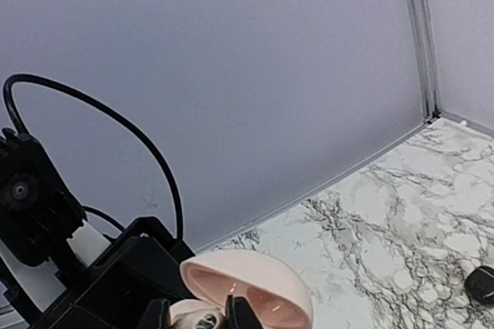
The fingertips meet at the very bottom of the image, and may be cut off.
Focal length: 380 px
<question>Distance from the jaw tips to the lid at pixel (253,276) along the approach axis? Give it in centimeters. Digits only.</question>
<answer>1.1</answer>
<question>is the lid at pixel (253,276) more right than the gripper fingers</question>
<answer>Yes</answer>
